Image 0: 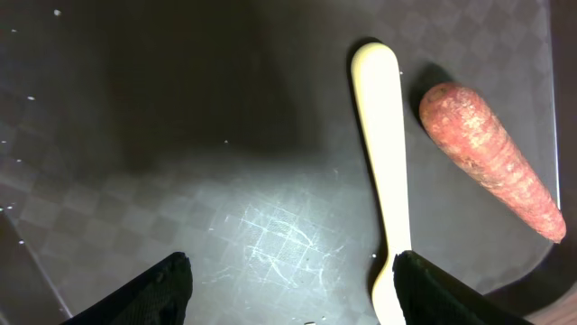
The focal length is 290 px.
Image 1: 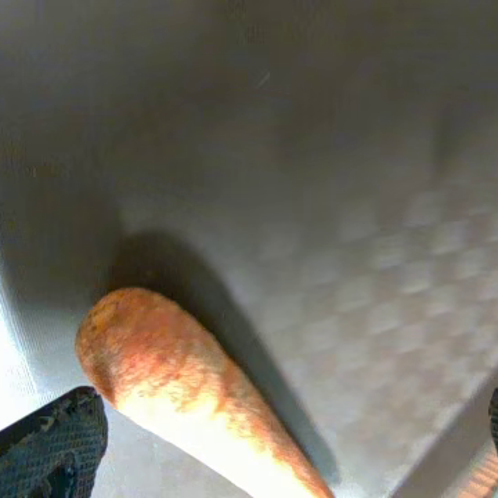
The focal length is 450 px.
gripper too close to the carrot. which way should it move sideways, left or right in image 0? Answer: left
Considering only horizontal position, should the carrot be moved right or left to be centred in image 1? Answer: right
